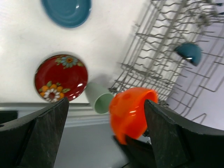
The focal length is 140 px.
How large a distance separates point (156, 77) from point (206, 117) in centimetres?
33.0

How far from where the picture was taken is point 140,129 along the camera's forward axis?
0.261m

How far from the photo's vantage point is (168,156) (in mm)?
85

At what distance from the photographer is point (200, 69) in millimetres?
705

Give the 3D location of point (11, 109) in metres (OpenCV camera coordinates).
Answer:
(-0.282, 0.068, 0.382)

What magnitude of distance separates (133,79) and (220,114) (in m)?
0.454

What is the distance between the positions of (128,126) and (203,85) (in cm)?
63.8

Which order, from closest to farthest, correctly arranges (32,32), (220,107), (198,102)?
(32,32) < (220,107) < (198,102)

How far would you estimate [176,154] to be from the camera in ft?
0.245

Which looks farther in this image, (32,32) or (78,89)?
(78,89)

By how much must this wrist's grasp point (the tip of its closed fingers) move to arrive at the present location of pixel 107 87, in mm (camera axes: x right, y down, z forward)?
(-9, -7, 391)

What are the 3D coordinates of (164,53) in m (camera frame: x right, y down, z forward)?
(0.238, -0.140, 0.611)

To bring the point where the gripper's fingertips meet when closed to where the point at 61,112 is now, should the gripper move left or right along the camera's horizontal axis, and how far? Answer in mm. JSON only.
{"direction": "left", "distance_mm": 41}

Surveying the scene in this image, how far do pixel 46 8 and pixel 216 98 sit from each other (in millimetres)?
778

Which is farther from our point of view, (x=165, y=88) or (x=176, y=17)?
(x=165, y=88)

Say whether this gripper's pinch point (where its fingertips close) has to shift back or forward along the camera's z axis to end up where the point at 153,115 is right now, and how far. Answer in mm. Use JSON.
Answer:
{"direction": "back", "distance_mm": 35}

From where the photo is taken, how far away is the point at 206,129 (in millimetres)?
69

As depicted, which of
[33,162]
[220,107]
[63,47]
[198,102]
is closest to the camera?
[33,162]

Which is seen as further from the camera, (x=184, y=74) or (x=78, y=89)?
(x=184, y=74)

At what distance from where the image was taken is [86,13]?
35.1cm

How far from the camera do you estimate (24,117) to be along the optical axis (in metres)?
0.092

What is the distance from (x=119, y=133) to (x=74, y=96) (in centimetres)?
28.2

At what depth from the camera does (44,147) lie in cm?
9.7

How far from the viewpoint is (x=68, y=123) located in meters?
0.511

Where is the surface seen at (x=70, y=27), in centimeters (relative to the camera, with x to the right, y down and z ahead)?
(-10.3, -14.3, 33.9)

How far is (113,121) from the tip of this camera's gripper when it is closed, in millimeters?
83

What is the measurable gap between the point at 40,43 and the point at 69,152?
457mm
